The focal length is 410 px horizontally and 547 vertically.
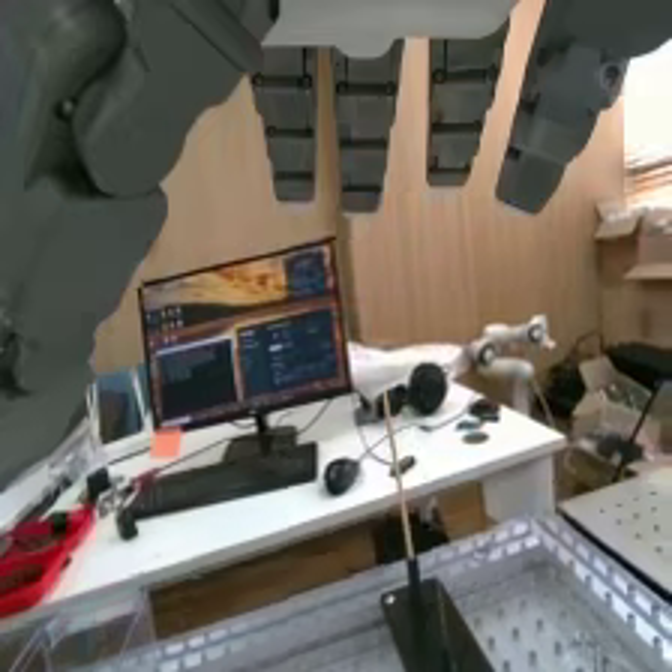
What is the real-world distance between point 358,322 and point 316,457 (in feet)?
5.637

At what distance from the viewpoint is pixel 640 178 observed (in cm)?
304.3

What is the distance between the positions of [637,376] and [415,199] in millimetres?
1496

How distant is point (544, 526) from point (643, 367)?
7.116 ft

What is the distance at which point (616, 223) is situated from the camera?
2.895 m

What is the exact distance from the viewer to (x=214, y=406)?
1.106 meters

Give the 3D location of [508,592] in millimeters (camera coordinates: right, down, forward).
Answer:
(174, 202, 423)

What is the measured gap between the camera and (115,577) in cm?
71.6

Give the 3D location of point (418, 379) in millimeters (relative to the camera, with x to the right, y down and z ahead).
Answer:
(213, 92, 1122)

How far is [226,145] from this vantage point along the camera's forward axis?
2.680 metres

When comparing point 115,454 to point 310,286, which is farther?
point 115,454

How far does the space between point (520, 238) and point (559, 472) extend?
125.1 centimetres

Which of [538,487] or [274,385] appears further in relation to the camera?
[274,385]

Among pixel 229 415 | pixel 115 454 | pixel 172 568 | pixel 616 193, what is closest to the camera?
pixel 172 568

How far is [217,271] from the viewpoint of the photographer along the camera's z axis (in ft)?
3.676

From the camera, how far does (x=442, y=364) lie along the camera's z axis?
1233 millimetres

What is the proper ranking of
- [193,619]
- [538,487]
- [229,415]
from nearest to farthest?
[538,487], [229,415], [193,619]

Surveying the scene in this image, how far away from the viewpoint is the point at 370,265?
104.01 inches

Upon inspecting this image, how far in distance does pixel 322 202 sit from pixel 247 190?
50.1 cm

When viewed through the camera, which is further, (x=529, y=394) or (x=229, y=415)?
(x=529, y=394)

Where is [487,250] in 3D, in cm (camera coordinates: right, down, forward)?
(103.2, -44.5, 287.8)

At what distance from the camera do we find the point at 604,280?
3088mm

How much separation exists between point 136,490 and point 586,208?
3.309m
